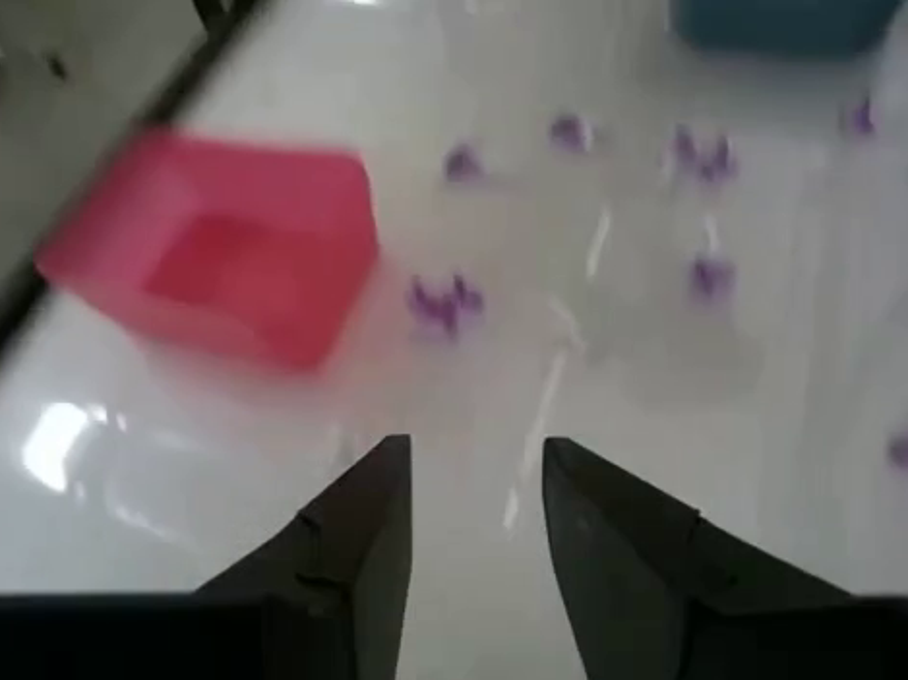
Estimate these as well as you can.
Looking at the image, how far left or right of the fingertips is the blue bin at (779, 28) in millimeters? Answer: 223 to the right
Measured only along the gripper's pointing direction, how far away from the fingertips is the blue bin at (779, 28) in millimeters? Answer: 360
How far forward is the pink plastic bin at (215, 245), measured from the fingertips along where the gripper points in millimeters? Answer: 352
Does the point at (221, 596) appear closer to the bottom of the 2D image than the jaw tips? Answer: yes
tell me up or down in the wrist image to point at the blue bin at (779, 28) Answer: up
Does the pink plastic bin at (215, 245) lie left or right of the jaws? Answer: left
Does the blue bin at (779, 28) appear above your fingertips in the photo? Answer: yes
